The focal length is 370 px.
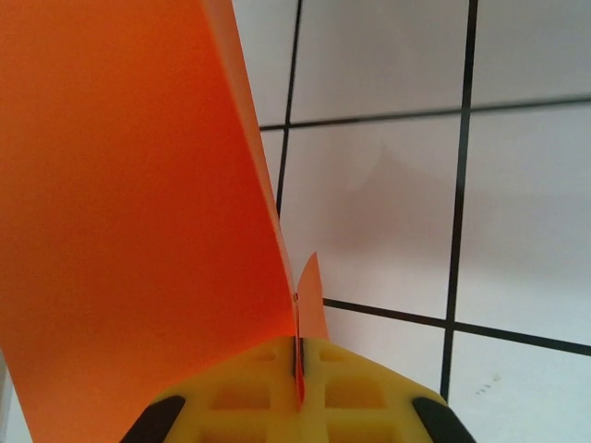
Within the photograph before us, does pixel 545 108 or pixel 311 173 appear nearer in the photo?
pixel 545 108

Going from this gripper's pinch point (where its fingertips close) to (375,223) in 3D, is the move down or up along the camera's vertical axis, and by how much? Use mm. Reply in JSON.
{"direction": "up", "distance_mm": 34}

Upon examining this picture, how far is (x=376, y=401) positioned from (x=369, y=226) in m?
0.127

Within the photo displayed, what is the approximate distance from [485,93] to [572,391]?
0.130 m

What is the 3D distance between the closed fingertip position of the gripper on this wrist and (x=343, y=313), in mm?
102

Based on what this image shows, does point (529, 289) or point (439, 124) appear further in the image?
point (439, 124)

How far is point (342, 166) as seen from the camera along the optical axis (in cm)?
20.1

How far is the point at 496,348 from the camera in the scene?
0.155 m

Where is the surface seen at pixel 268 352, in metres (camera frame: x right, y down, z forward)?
(-0.006, 0.029, 0.082)

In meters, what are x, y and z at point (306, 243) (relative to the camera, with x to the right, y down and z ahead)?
(0.007, 0.011, 0.208)

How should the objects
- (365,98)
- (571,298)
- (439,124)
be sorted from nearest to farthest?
1. (571,298)
2. (439,124)
3. (365,98)

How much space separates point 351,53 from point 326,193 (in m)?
0.080

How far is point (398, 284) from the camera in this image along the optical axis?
0.179m

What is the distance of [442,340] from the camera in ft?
0.546

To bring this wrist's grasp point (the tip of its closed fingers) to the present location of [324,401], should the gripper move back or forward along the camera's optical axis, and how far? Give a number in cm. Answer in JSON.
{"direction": "back", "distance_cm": 2.9}

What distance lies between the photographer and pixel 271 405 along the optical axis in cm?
6.3

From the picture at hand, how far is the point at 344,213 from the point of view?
0.197 m

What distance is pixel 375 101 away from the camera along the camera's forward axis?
0.638 ft

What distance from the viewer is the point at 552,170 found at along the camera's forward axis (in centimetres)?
15.1

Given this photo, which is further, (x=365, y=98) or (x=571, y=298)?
(x=365, y=98)

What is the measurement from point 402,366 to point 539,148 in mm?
116

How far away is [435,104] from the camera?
0.178 metres

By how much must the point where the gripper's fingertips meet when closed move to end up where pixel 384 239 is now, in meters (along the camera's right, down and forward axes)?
(0.045, -0.026, 0.091)

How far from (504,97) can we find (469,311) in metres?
0.097

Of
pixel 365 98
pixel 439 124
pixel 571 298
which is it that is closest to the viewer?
pixel 571 298

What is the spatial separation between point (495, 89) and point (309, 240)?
4.60 inches

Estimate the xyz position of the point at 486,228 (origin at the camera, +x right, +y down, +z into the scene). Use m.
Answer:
(0.086, 0.002, 0.162)
